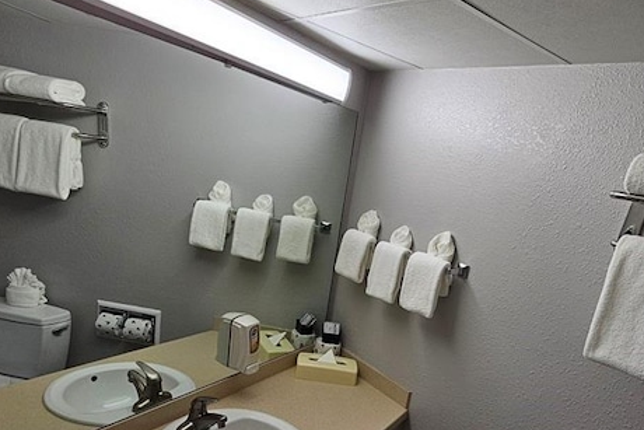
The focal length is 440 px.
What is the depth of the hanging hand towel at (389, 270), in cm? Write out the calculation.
Endpoints: (403, 225), (380, 301)
Real span ≈ 30.1 cm
Apparent span = sqrt((403 - 380)^2 + (301 - 225)^2) = 79 px
Distance = focal length * real span / apparent span = 440 * 30.1 / 79 = 167.6 cm
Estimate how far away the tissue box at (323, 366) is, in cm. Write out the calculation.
Endpoints: (296, 360), (358, 373)
Real span ≈ 27.1 cm
Apparent span = sqrt((358 - 296)^2 + (373 - 360)^2) = 63 px
Distance = focal length * real span / apparent span = 440 * 27.1 / 63 = 189.3 cm
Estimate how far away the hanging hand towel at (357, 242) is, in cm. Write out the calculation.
Endpoints: (371, 209), (348, 280)
Real span ≈ 30.8 cm
Apparent span = sqrt((371 - 348)^2 + (280 - 209)^2) = 75 px
Distance = focal length * real span / apparent span = 440 * 30.8 / 75 = 180.7 cm
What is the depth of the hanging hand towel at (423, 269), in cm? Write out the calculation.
Endpoints: (446, 230), (420, 316)
Real span ≈ 31.6 cm
Apparent span = sqrt((446 - 420)^2 + (316 - 230)^2) = 90 px
Distance = focal length * real span / apparent span = 440 * 31.6 / 90 = 154.5 cm
